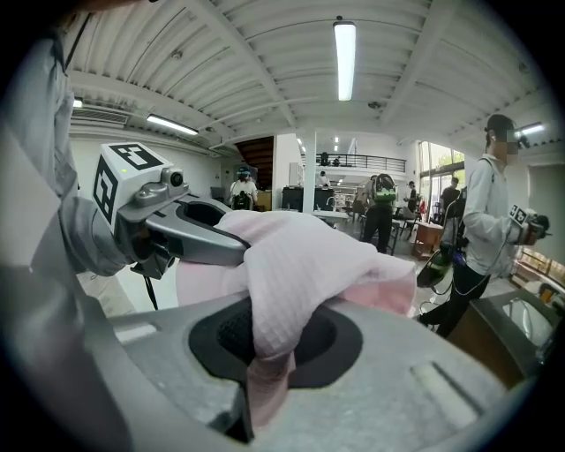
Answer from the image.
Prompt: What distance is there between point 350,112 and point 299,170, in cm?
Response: Around 238.1 centimetres

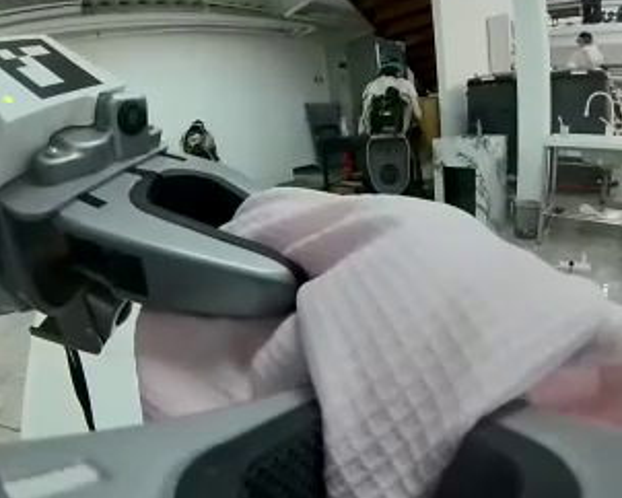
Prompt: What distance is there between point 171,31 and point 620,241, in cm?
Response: Around 522.0 centimetres

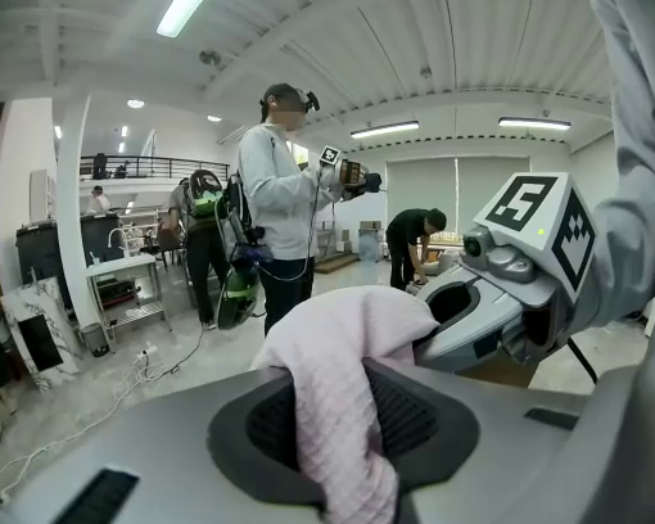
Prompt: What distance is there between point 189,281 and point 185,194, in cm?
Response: Around 125.2 centimetres

